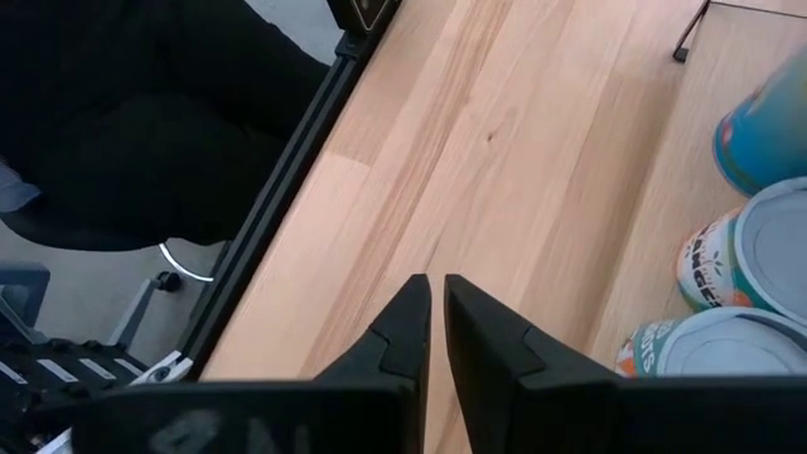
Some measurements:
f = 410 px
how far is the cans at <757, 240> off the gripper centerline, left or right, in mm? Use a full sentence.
The arm's lateral step to align the jaws with the cans at <757, 240> is 140 millimetres right.
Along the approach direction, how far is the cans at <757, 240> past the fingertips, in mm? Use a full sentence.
Along the gripper's pointing direction, the cans at <757, 240> lies ahead of the fingertips by 64 millimetres.
